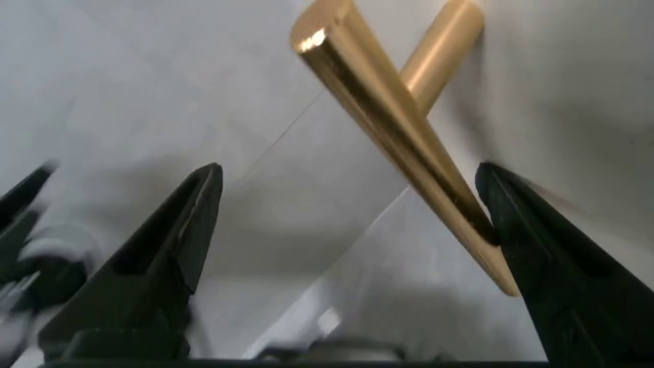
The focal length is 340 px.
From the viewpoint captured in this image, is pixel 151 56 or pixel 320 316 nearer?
pixel 151 56

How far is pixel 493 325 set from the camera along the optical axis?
627 mm

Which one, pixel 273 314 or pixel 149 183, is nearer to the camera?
pixel 149 183

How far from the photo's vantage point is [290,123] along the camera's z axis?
638 millimetres

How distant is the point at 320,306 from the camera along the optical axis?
0.898 meters

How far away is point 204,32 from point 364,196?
19.38 inches

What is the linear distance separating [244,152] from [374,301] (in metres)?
0.471

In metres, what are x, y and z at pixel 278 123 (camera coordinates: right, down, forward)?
(-0.086, -0.113, 0.630)

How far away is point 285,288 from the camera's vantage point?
0.879 m

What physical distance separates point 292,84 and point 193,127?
0.618ft

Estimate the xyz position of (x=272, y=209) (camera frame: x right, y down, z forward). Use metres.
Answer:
(-0.113, 0.055, 0.730)

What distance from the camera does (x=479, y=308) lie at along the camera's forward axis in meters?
0.655

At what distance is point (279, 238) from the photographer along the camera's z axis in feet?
2.563

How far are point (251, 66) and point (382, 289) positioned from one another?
58.0 cm

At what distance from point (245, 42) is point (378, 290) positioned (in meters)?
0.620

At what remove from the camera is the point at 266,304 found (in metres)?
0.875

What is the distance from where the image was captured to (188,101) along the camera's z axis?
1.811 feet

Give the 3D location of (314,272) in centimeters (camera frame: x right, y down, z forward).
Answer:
(-2.7, 23.6, 89.2)

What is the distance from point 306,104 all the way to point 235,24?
0.600 feet

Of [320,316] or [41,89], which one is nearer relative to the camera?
[41,89]

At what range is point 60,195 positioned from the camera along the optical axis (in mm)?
544
